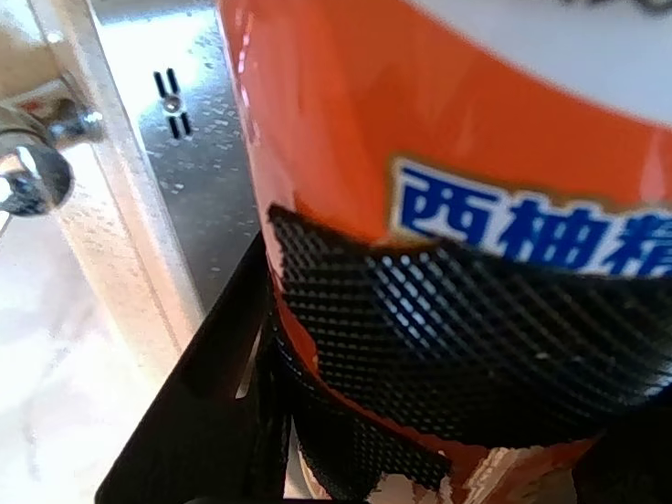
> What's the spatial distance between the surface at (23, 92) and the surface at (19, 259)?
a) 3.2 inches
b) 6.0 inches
b
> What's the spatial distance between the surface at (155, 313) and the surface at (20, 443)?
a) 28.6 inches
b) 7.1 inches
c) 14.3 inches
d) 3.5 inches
b
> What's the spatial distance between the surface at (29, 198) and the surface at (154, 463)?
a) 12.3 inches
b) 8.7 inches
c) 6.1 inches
a
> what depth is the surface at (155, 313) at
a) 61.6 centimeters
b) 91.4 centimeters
a
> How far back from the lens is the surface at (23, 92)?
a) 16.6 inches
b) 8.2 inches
a
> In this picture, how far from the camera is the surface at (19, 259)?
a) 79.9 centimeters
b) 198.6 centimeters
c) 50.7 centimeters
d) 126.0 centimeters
c
